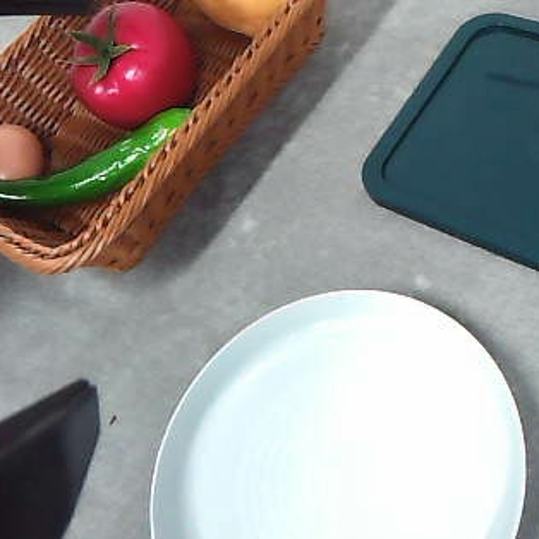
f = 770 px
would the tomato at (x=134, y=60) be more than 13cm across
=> nope
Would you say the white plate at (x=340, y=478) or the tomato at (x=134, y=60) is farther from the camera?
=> the tomato
